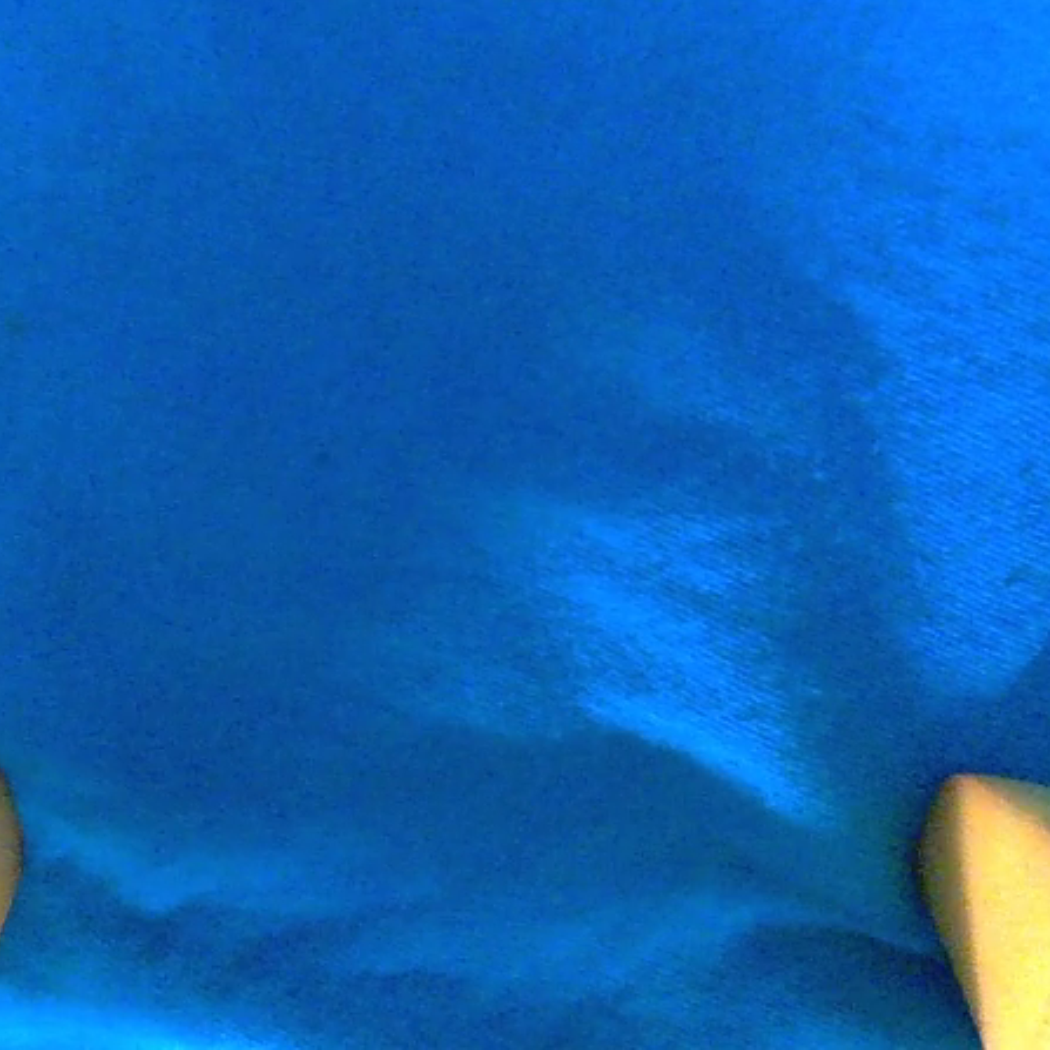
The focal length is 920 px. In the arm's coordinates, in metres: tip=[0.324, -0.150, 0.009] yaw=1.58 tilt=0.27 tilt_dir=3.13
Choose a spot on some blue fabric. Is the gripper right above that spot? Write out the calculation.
Blue fabric: pixel (480, 426)
Spot straight below the gripper: (468, 820)
Offset right in the picture: about 0.001 m
Offset up in the picture: about 0.041 m
Picture right, in the arm's axes = (cos(yaw), sin(yaw)) = (cos(1.58), sin(1.58)) = (-0.009, 1.000)
Picture up, in the arm's axes = (-sin(yaw), cos(yaw)) = (-1.000, -0.009)
Move = offset right * picture right + offset up * picture up = 0.001 * (-0.009, 1.000) + 0.041 * (-1.000, -0.009) = (-0.041, 0.001) m
Goal = tip + move = (0.324, -0.150) + (-0.041, 0.001) = (0.283, -0.149) m
Distance to move = sqrt((-0.041)^2 + 0.001^2) = 0.041 m
Lined up (within 0.02 m)? 0.041 >= 0.02, so no
